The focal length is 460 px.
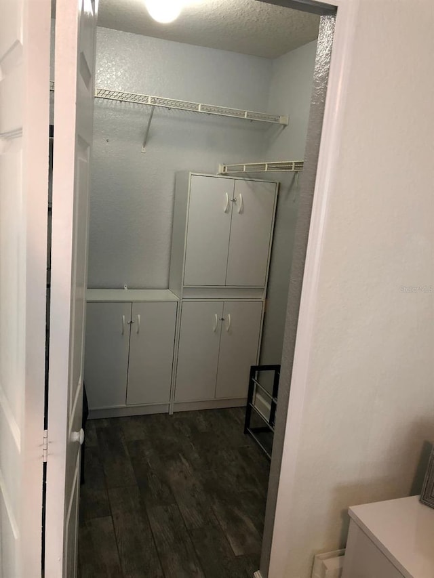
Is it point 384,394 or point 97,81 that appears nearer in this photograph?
point 384,394

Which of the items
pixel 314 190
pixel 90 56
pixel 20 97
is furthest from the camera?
pixel 314 190

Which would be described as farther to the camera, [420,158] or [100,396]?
[100,396]

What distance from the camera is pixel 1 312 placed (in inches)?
46.1

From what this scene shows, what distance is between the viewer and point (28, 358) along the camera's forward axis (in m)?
0.92

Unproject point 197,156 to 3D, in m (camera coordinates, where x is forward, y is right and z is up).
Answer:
(3.44, -0.15, 1.00)

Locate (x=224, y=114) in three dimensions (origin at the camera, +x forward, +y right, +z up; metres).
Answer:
(2.96, 0.05, 1.14)

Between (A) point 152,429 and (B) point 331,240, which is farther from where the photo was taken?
(A) point 152,429

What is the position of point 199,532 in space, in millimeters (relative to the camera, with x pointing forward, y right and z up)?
(2188, -86, -1170)

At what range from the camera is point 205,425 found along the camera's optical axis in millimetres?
3213

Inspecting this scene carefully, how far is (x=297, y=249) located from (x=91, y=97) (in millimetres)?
795

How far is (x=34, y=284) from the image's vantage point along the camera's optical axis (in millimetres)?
889

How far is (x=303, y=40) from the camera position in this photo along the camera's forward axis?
296cm

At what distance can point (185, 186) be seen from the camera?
10.2 feet

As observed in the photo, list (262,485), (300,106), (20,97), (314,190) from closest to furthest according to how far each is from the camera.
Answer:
(20,97)
(314,190)
(262,485)
(300,106)

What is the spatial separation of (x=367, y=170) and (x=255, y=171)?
1.58m

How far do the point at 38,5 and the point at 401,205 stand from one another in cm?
121

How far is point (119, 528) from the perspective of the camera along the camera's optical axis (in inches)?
85.5

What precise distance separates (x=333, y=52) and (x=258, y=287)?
2.11 m

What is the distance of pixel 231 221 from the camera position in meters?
3.17

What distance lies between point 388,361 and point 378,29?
1101 mm

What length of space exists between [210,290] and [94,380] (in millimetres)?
1002

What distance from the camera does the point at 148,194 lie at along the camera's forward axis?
132 inches
